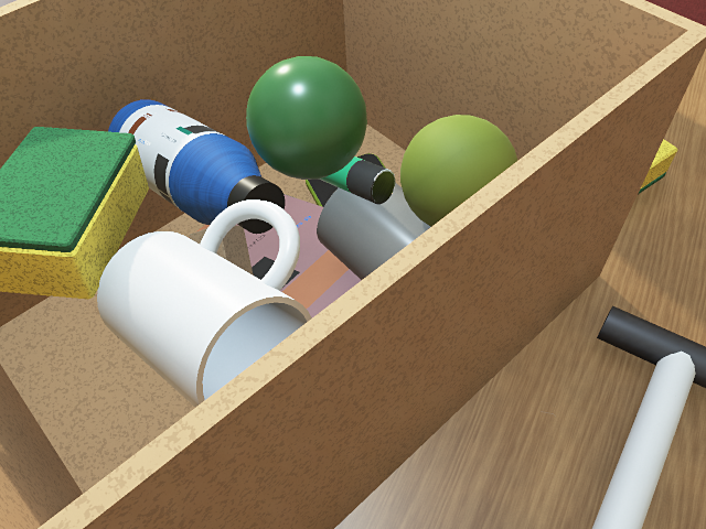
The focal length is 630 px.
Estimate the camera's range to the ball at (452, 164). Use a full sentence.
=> The ball at (452, 164) sits 32.6 cm from the camera.
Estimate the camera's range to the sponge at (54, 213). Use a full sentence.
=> The sponge at (54, 213) sits 30.7 cm from the camera.
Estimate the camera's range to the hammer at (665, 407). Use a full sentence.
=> The hammer at (665, 407) sits 40.9 cm from the camera.
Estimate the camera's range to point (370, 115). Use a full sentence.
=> Point (370, 115) sits 60.9 cm from the camera.
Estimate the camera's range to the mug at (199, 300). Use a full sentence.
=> The mug at (199, 300) sits 27.9 cm from the camera.
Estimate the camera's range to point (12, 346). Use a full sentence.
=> Point (12, 346) sits 48.3 cm from the camera.
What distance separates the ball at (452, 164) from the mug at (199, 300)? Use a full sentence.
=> The real-world distance between the ball at (452, 164) and the mug at (199, 300) is approximately 14.5 cm.
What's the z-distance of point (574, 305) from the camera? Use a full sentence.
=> Along the camera's viewing axis, point (574, 305) is 48.9 cm out.
